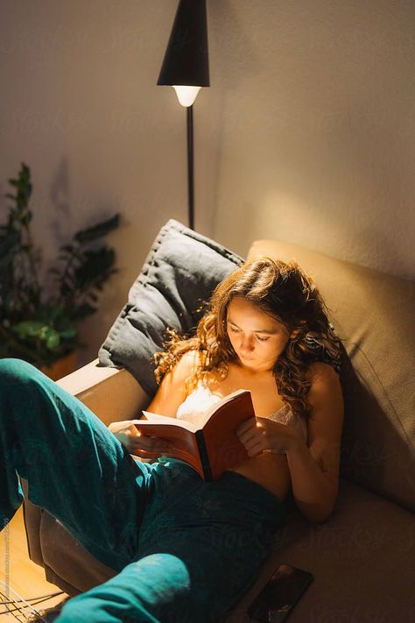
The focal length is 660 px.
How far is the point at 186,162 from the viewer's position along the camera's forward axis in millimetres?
2367

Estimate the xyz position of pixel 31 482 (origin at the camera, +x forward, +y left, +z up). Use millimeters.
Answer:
(1369, 363, -353)

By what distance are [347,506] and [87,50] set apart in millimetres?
1637

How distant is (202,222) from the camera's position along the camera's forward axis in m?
2.37

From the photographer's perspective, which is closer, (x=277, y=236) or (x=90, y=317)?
(x=277, y=236)

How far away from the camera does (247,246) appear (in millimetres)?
2236

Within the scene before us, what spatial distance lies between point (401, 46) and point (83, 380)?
3.84ft

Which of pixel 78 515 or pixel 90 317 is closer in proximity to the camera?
pixel 78 515

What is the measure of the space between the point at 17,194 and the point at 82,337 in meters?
0.73

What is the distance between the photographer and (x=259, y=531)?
4.62 feet

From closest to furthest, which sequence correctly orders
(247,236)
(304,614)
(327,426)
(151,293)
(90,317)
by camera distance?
(304,614) → (327,426) → (151,293) → (247,236) → (90,317)

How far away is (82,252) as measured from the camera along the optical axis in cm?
250

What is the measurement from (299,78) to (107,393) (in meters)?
1.06

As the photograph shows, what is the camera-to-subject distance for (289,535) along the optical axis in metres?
1.48

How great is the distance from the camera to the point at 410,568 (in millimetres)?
1387

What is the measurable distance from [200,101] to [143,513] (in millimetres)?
1400

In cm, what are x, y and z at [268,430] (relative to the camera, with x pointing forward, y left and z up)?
(140, -13, -25)

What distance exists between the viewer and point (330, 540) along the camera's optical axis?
146cm

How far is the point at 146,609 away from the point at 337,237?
3.95 ft

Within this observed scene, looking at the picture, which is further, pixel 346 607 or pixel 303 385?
pixel 303 385

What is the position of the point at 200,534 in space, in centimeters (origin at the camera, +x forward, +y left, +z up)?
(133, 1, -45)

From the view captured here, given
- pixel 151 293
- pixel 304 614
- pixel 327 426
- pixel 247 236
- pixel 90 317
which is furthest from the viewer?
pixel 90 317

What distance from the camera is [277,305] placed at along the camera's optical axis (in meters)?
1.50
